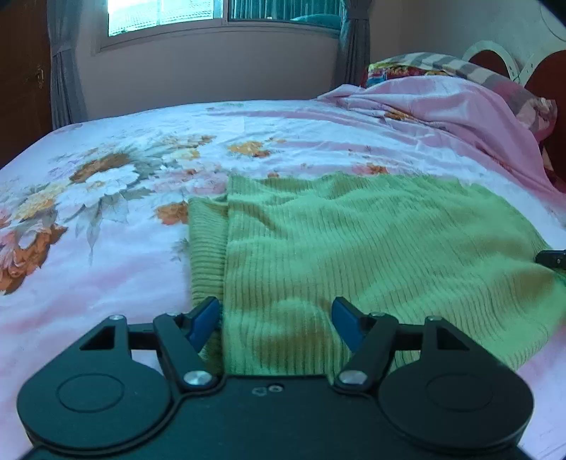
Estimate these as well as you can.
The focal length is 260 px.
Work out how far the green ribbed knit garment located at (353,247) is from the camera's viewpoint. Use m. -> Approx. 0.198 m.
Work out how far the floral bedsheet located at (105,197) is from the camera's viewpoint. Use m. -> Approx. 0.270 m.
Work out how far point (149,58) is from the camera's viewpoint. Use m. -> Approx. 1.170 m.
